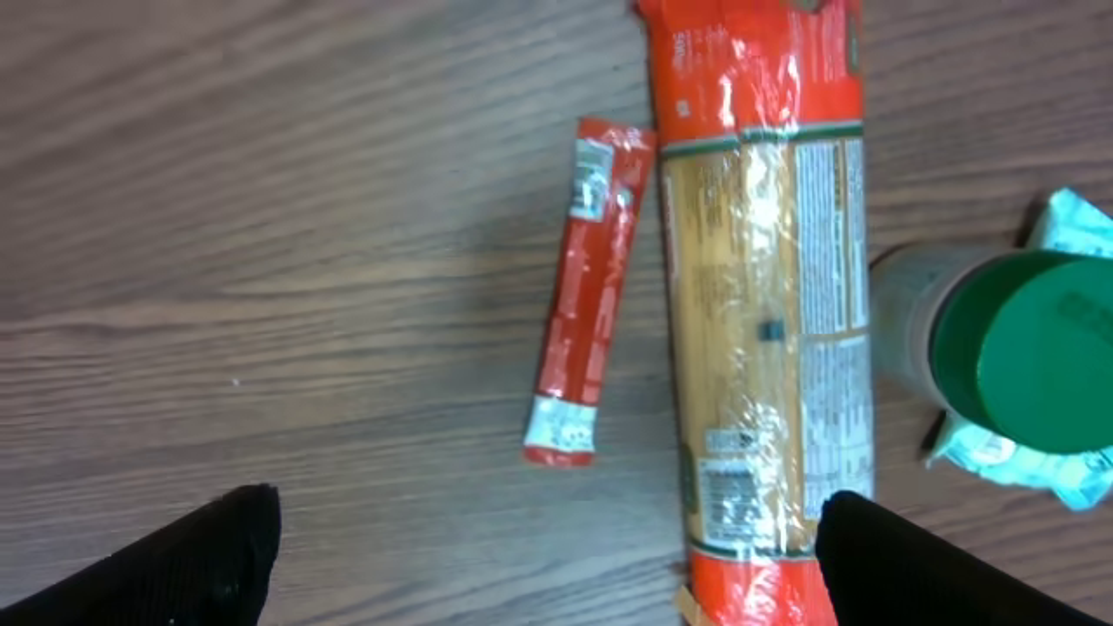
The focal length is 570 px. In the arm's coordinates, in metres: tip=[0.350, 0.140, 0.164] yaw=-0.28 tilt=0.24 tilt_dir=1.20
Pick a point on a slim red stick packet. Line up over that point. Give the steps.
Slim red stick packet: pixel (583, 313)
Going straight down, the gripper lands at: (545, 319)
Gap right in the image ~ 0.016 m
Gap up in the image ~ 0.005 m
Image right, in the arm's axes = (cos(yaw), sin(yaw)) = (cos(-0.28), sin(-0.28)) = (0.961, -0.276)
Image up, in the arm's axes = (-sin(yaw), cos(yaw)) = (0.276, 0.961)
Move = gap right * image right + gap up * image up = 0.016 * (0.961, -0.276) + 0.005 * (0.276, 0.961) = (0.017, 0.000) m
New position = tip + move = (0.350, 0.140) + (0.017, 0.000) = (0.367, 0.140) m
Distance to move = sqrt(0.017**2 + 0.000**2) = 0.017 m
Lined up to begin with (within 0.02 m)? 0.017 < 0.02, so yes
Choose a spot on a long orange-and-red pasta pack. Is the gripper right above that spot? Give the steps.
Long orange-and-red pasta pack: pixel (764, 298)
Going straight down, the gripper lands at: (545, 319)
Gap right in the image ~ 0.087 m
Gap up in the image ~ 0.016 m
Image right, in the arm's axes = (cos(yaw), sin(yaw)) = (cos(-0.28), sin(-0.28)) = (0.961, -0.276)
Image up, in the arm's axes = (-sin(yaw), cos(yaw)) = (0.276, 0.961)
Move = gap right * image right + gap up * image up = 0.087 * (0.961, -0.276) + 0.016 * (0.276, 0.961) = (0.088, -0.009) m
New position = tip + move = (0.350, 0.140) + (0.088, -0.009) = (0.438, 0.131) m
Distance to move = sqrt(0.088**2 + (-0.009)**2) = 0.088 m
Lined up (within 0.02 m)? 0.088 >= 0.02, so no
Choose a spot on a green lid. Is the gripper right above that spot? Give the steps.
Green lid: pixel (1026, 364)
Going straight down, the gripper lands at: (545, 319)
Gap right in the image ~ 0.153 m
Gap up in the image ~ 0.002 m
Image right, in the arm's axes = (cos(yaw), sin(yaw)) = (cos(-0.28), sin(-0.28)) = (0.961, -0.276)
Image up, in the arm's axes = (-sin(yaw), cos(yaw)) = (0.276, 0.961)
Move = gap right * image right + gap up * image up = 0.153 * (0.961, -0.276) + 0.002 * (0.276, 0.961) = (0.148, -0.040) m
New position = tip + move = (0.350, 0.140) + (0.148, -0.040) = (0.498, 0.100) m
Distance to move = sqrt(0.148**2 + (-0.040)**2) = 0.153 m
Lined up (within 0.02 m)? 0.153 >= 0.02, so no
